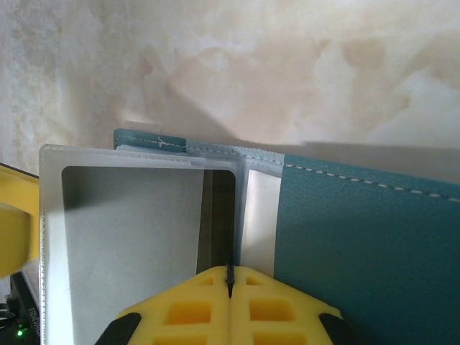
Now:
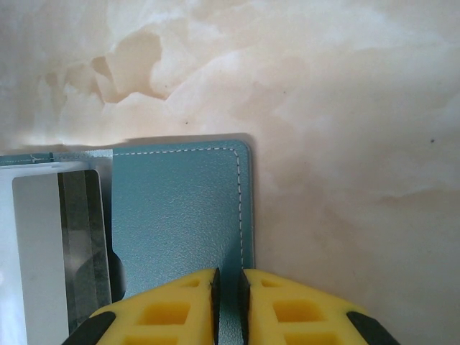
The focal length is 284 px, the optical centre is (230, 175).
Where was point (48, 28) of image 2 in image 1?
out of view
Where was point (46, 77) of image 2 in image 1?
[346, 47]
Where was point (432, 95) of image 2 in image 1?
out of view
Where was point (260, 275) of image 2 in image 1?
on the gripper
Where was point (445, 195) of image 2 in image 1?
out of view
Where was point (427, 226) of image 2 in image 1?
out of view
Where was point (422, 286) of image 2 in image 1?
out of view
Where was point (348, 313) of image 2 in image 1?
on the gripper
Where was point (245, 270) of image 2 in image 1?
on the gripper
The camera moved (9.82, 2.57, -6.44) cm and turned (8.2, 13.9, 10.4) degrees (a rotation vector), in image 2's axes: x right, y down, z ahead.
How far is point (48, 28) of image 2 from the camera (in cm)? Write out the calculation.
Match in image 1: out of view, so can't triangulate
Depth by eye ≈ 13.8 cm
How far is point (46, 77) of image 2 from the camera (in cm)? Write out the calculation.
Match in image 1: (346, 47)
Lens distortion: small
Without the rotation = (346, 47) rotated by (-8.2, -13.9, -10.4) degrees = (249, 88)
Parallax in x = 249 − 46 = 203 px
Pixels from centre = 249 − 230 = 19 px
Depth = (focal length × move right − pixels from centre × move ahead) ÷ parallax = (284 × 9.82 − 19 × (-6.44)) ÷ 203 = (2788.88 − (-122.36)) ÷ 203 = 2911.24 ÷ 203 = 14.3 cm
